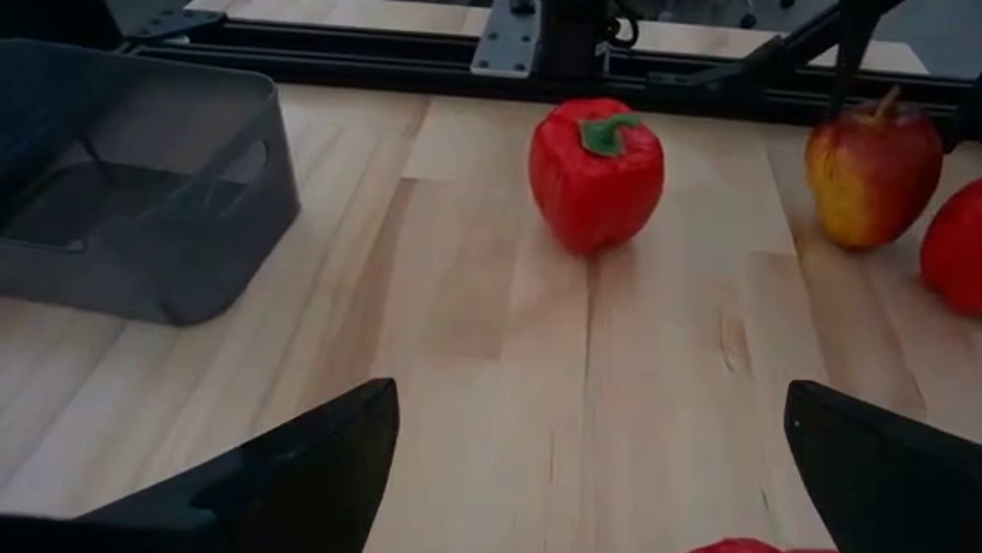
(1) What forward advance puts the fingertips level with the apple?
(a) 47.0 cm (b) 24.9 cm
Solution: (b) 24.9 cm
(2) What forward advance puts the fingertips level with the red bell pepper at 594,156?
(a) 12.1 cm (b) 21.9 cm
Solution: (b) 21.9 cm
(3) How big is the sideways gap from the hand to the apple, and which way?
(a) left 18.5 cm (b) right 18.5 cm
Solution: (b) right 18.5 cm
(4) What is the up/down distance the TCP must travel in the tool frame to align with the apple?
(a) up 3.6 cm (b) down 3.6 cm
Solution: (a) up 3.6 cm
